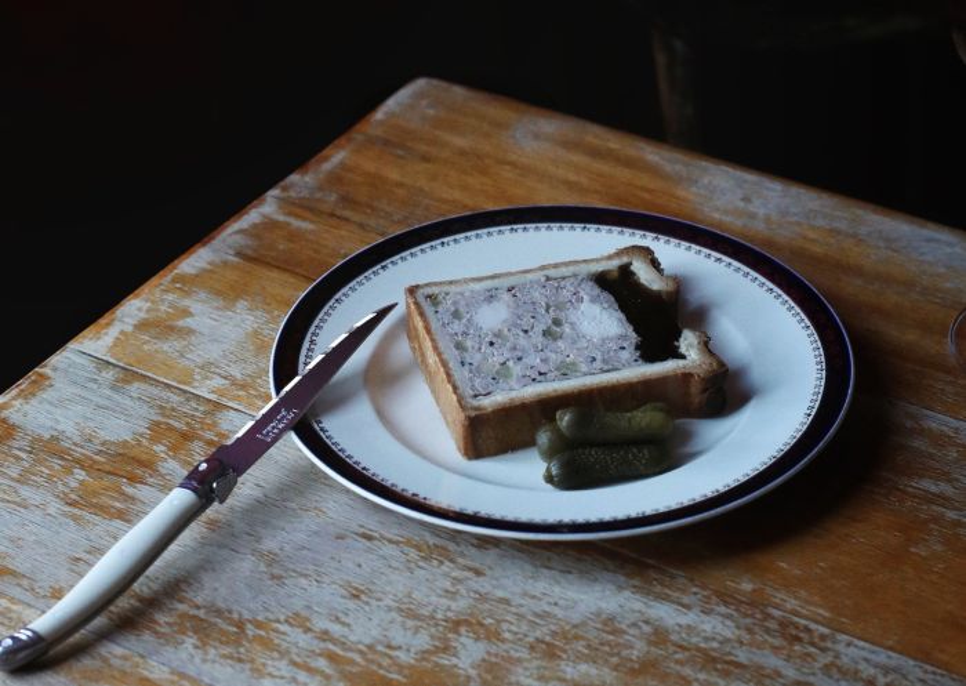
What's the depth of the white plate at (512, 489) in this frame? Roughly is fine. -> 29 inches
Need depth of the green pickle at (606, 464) from the camera. Roughly is fine. -> 29 inches
How far is pixel (434, 423) from me, looking through this camera? Roughly is fine. -> 32 inches
